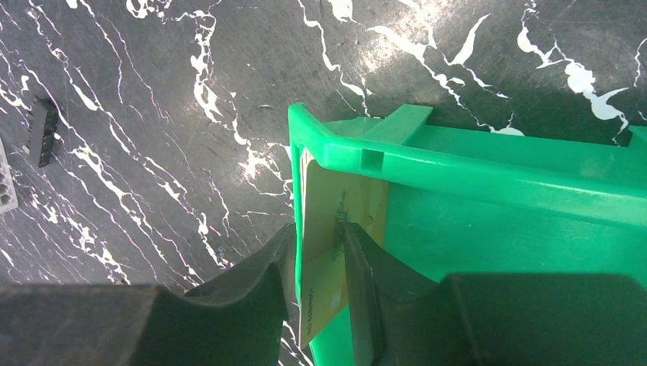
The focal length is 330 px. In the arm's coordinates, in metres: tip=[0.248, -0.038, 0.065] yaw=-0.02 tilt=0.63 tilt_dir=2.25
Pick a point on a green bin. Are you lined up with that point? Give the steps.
Green bin: pixel (508, 203)
Going straight down, the gripper lands at: (359, 185)
Offset right in the picture ≈ 0.068 m
Offset up in the picture ≈ 0.038 m (measured parallel to the ground, though from here the point appears below the landing spot)
Picture right, in the arm's axes = (cos(yaw), sin(yaw)) = (cos(-0.02), sin(-0.02)) = (1.000, -0.020)
Picture up, in the arm's axes = (-sin(yaw), cos(yaw)) = (0.020, 1.000)
Move = offset right × picture right + offset up × picture up = 0.068 × (1.000, -0.020) + 0.038 × (0.020, 1.000) = (0.069, 0.037) m
New position = tip + move = (0.248, -0.038) + (0.069, 0.037) = (0.317, -0.001) m
Length of the move = √(0.069² + 0.037²) = 0.078 m
Lined up (within 0.02 m)? 0.078 ≥ 0.02, so no
